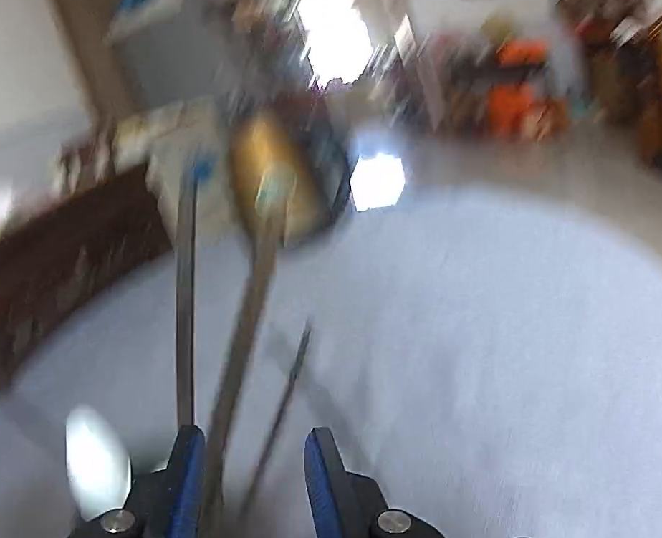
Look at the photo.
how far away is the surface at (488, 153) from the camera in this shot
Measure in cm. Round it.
339cm
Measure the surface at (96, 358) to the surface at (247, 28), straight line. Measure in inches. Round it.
172in
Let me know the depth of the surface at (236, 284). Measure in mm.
617mm
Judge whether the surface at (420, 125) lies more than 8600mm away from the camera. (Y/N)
N
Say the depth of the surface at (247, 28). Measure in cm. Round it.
400cm
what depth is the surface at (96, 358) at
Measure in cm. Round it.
51cm
